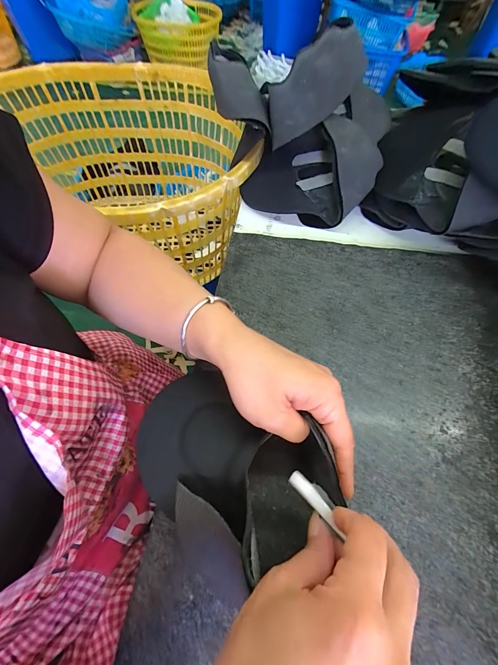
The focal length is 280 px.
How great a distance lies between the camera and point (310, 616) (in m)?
0.132

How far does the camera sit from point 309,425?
0.709 feet

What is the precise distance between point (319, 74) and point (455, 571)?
0.565m

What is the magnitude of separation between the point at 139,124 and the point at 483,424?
88.2cm

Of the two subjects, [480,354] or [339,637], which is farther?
[480,354]

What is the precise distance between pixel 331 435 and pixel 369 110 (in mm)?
505

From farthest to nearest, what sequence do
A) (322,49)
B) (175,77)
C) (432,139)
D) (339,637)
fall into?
(175,77) → (432,139) → (322,49) → (339,637)

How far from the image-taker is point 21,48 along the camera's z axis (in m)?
1.781

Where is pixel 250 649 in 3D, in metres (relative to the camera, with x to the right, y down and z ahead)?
(0.001, 0.146, 0.131)

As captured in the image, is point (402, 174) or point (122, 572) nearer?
point (122, 572)

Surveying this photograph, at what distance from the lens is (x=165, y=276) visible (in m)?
0.266

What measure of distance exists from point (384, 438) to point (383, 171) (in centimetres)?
38.3

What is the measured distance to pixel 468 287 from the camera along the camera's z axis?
1.255 ft

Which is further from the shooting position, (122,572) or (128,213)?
(128,213)

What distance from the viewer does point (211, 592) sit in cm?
24.0

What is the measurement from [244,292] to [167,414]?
194mm

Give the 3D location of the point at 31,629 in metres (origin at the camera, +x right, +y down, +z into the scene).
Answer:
(-0.199, 0.270, 0.259)

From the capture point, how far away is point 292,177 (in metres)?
0.463

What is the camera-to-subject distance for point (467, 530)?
0.261m

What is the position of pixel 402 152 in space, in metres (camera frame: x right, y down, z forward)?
(0.235, -0.276, 0.436)

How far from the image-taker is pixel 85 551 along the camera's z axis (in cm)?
27.6

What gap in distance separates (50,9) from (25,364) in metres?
2.417

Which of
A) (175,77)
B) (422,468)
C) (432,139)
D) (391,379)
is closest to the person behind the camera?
(422,468)
